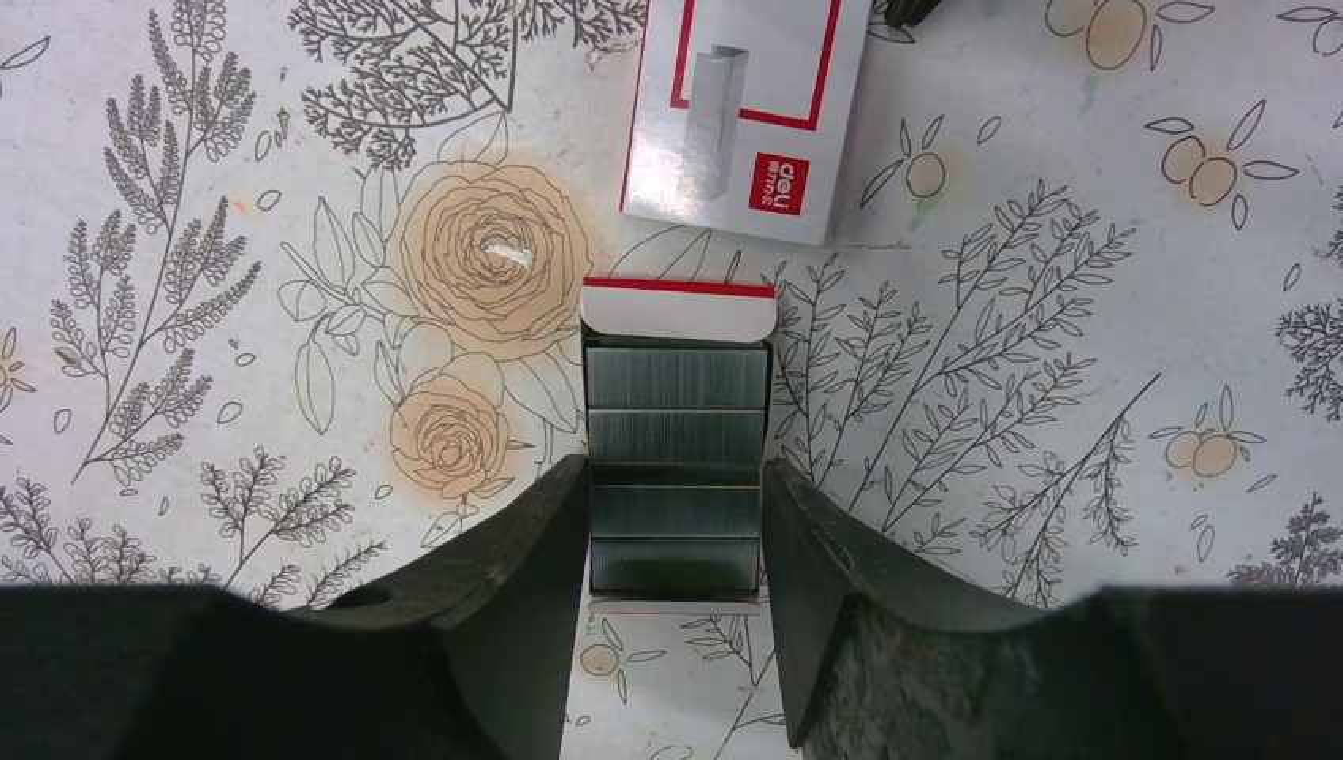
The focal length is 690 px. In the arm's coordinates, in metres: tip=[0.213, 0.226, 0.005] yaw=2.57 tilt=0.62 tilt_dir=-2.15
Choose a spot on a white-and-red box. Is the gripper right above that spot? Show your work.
White-and-red box: pixel (748, 64)
Spot straight below the gripper: (674, 471)
Offset right in the image ≈ 0.013 m
Offset up in the image ≈ 0.080 m
Image right, in the arm's axes = (cos(yaw), sin(yaw)) = (cos(2.57), sin(2.57)) = (-0.841, 0.541)
Image up, in the arm's axes = (-sin(yaw), cos(yaw)) = (-0.541, -0.841)
Move = offset right × image right + offset up × image up = 0.013 × (-0.841, 0.541) + 0.080 × (-0.541, -0.841) = (-0.054, -0.060) m
Goal = tip + move = (0.213, 0.226) + (-0.054, -0.060) = (0.159, 0.166) m
Distance to move = √((-0.054)² + (-0.060)²) = 0.081 m
Lined up (within 0.02 m)? 0.081 ≥ 0.02, so no
